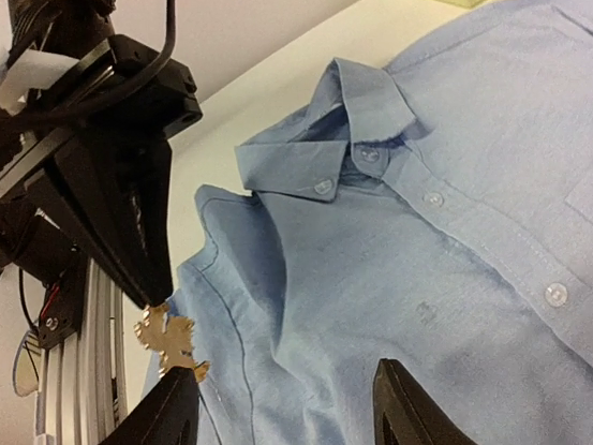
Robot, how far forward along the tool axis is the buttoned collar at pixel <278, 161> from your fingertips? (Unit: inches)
approximately 7.8 in

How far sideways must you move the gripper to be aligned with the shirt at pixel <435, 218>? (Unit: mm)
85 mm right

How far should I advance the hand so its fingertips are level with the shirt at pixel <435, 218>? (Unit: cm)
approximately 10.5 cm

